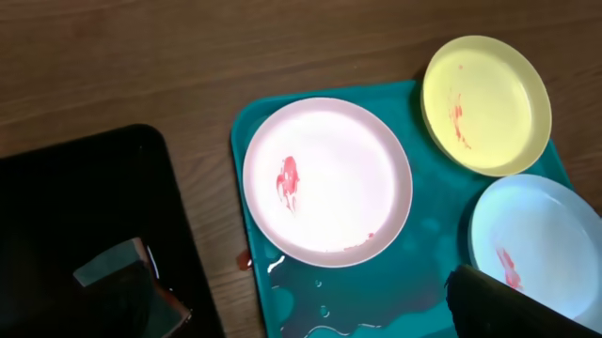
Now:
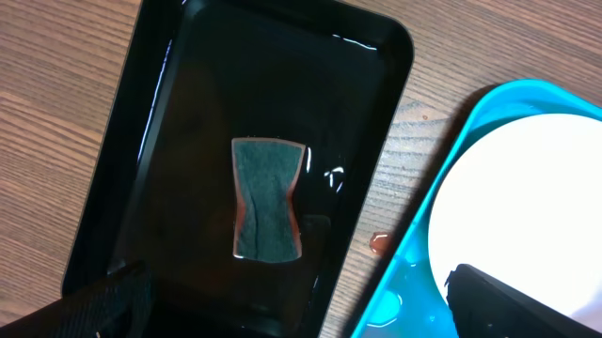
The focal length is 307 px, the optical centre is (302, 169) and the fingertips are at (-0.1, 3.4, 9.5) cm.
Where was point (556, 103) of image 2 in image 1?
[276, 105]
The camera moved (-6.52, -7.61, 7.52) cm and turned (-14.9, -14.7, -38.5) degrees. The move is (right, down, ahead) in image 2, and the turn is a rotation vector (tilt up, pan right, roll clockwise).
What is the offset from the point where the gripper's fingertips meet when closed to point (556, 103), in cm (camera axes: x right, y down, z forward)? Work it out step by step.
In image 1: (276, 105)
Lens distortion: small
With the camera's turn undone = (276, 105) rotated by (14.9, 14.7, 38.5) degrees = (431, 42)
Shift in x = 431 - 556 = -125 px
Pixels from centre = 431 - 302 = 129 px
Depth = (focal length * move right - pixels from centre * move ahead) / shift = (307 * (-6.52) - 129 * 7.52) / (-125) = (-2001.64 - 970.08) / (-125) = -2971.72 / (-125) = 23.8 cm
Right of the camera ~ 20.0 cm
Down from the camera ~ -5.2 cm
Offset = (right, down, depth) - fingertips = (20.0, -5.2, 23.8) - (-0.1, 3.4, 9.5) = (20.1, -8.6, 14.3) cm
Is that point where the fingertips would close? no
